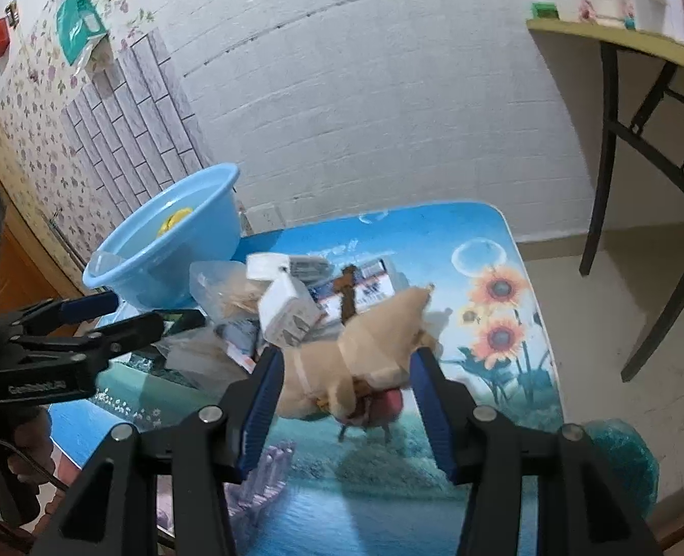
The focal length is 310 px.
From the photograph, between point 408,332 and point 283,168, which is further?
point 283,168

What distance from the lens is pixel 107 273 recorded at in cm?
24.9

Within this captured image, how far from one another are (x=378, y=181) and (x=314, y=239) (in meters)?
0.51

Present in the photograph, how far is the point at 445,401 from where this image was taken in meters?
0.08

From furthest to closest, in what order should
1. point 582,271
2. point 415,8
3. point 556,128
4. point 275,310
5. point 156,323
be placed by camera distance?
point 582,271 > point 556,128 > point 415,8 > point 275,310 > point 156,323

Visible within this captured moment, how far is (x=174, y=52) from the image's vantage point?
57.4 cm

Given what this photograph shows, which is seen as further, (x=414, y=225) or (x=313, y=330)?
(x=414, y=225)

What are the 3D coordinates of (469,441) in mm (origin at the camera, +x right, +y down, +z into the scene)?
(33, 43, 69)

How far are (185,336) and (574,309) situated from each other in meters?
0.91

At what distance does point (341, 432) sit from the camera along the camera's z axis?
0.17 metres

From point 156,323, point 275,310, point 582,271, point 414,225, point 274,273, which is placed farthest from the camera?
point 582,271

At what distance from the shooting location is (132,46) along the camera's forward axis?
21.41 inches

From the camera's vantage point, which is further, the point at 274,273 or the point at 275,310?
the point at 274,273

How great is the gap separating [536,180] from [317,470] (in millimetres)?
846

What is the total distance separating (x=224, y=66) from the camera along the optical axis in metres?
0.61

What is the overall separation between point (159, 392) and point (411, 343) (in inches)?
9.11

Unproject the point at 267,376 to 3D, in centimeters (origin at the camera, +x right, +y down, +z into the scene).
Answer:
(-2.4, 3.2, 9.5)

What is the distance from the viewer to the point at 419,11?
0.47 meters

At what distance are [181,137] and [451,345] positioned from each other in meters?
0.91

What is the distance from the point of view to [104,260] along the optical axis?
0.881 ft

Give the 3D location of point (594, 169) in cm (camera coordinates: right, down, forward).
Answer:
(69.7, -29.5, 61.7)

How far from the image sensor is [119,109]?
27.35 inches

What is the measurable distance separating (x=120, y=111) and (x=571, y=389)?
1488 millimetres
